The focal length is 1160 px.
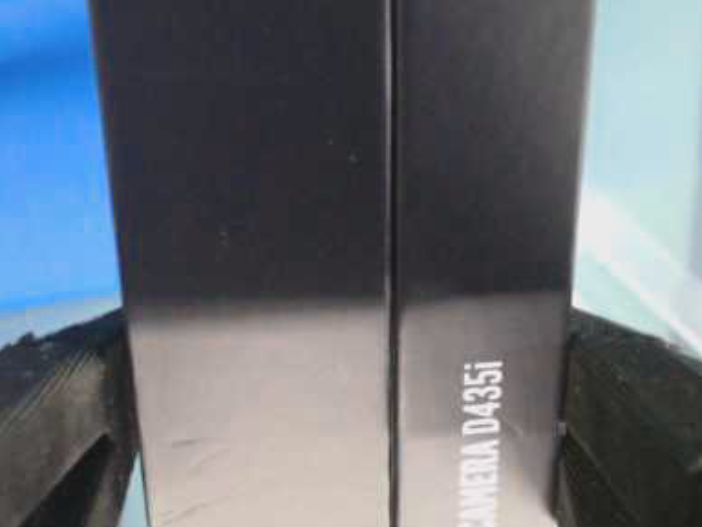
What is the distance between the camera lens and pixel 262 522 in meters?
0.14

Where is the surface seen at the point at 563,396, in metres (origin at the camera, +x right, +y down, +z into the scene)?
(0.026, 0.016, 0.140)

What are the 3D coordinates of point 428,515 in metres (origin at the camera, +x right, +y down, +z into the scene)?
(0.009, 0.030, 0.138)

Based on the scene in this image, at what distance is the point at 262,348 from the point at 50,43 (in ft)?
0.62

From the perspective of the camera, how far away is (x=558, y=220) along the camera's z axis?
0.408 ft

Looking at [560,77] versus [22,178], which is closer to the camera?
[560,77]

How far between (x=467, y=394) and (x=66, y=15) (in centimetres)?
19.4

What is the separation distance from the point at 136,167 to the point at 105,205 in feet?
0.65

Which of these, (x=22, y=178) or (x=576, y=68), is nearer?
(x=576, y=68)

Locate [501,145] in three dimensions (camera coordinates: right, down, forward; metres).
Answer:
(0.015, -0.012, 0.120)

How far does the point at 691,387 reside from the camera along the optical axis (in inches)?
4.71

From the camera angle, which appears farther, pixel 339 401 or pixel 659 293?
pixel 659 293

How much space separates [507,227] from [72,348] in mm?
52

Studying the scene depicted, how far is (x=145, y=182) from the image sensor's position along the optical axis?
0.12 m

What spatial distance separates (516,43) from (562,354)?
0.04 m

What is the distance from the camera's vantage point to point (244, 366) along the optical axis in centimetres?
12.7

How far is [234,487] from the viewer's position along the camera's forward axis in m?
0.13

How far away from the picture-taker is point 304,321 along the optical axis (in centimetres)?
12.6

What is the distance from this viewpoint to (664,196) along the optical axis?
277mm

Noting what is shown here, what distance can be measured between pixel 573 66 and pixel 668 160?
16.7 centimetres

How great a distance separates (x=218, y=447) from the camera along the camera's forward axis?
13.1 centimetres
